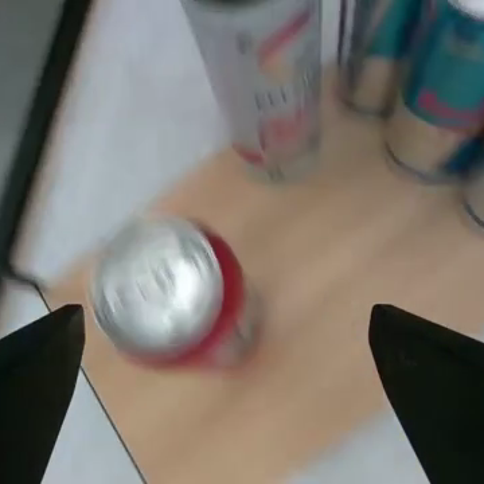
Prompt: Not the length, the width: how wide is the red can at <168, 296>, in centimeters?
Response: 6.1 centimeters

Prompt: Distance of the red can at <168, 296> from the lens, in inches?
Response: 6.4 inches

